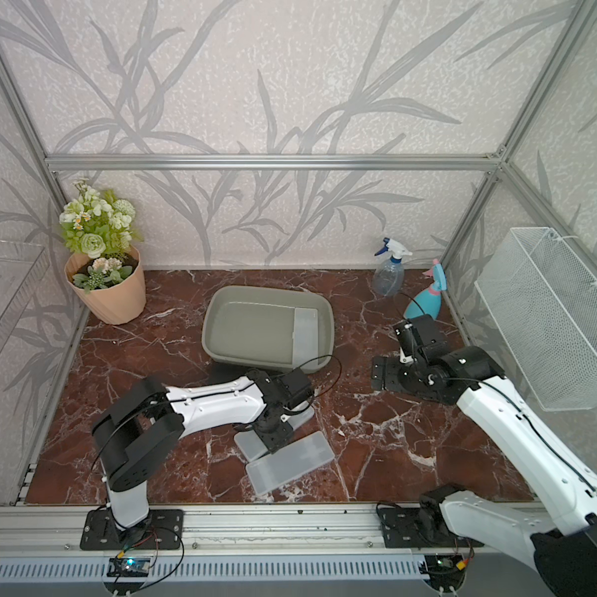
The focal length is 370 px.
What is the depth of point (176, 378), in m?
0.98
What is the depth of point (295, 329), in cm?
105.2
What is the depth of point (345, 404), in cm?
93.5
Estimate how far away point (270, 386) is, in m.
0.64
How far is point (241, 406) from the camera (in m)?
0.57
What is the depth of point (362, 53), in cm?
79.8
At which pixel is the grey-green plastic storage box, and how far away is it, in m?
(251, 326), 1.114 m
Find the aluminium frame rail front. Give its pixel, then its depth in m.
(210, 532), 0.758 m
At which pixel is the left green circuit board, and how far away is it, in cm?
(122, 566), 72.1 cm
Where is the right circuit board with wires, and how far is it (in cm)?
(447, 572), 72.5 cm
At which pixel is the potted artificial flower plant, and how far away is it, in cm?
(108, 273), 95.8 cm
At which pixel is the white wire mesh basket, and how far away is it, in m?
(581, 355), 0.613 m
